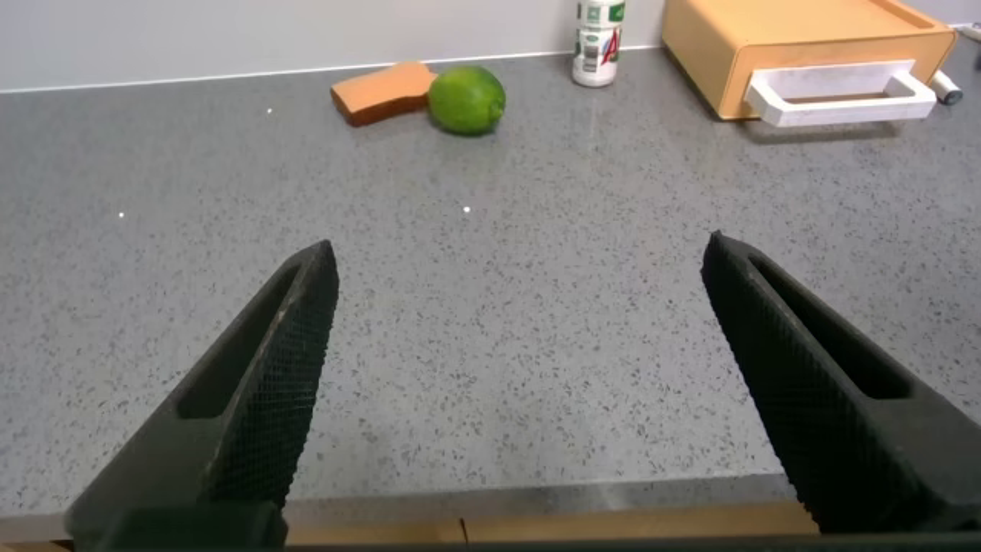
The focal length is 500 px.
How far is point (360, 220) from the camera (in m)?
0.422
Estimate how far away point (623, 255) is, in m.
0.374
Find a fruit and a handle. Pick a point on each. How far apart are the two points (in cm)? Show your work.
Fruit: pixel (468, 98), depth ≈ 47.5 cm
Handle: pixel (825, 82), depth ≈ 46.6 cm
Gap across the image ≈ 34.0 cm
Depth gap = 47.5 - 46.6 = 0.9 cm
Straight-line distance = √(gap across the image² + depth gap²) = √(34.0² + 0.9²) = 34.0 cm
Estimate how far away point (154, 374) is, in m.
0.319
